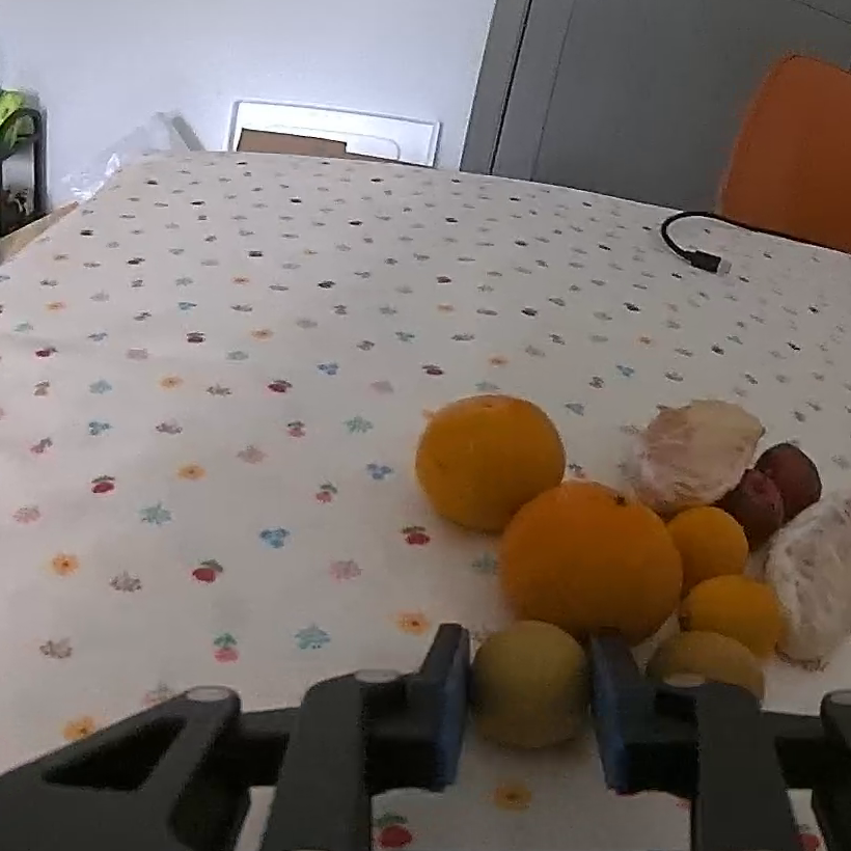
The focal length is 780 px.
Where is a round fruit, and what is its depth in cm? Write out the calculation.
Pixel: (487, 456)
Edges: (430, 502), (542, 411)
Apparent size = √((542 − 430)² + (502 − 411)²) = 144 px
True size ≈ 3.8 cm
Depth = focal length × true size ÷ apparent size = 780 × 3.8 ÷ 144 = 20.6 cm
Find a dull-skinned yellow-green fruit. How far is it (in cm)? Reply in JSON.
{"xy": [532, 666], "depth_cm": 13.9}
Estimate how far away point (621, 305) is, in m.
0.36
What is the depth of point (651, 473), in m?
0.21
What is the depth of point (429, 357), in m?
0.28
